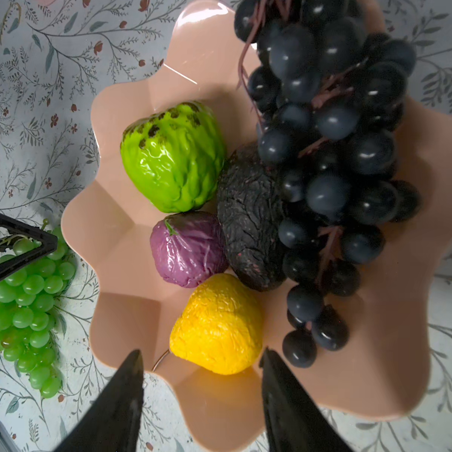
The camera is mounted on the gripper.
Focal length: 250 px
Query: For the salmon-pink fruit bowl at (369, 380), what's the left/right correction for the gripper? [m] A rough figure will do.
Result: right 0.07
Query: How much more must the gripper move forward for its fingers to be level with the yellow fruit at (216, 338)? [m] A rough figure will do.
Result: 0.04
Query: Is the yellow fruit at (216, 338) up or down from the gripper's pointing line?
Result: down
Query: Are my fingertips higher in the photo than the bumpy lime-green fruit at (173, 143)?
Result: no
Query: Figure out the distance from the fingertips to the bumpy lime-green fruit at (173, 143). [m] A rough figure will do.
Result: 0.11
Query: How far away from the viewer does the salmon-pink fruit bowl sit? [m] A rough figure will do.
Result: 0.12
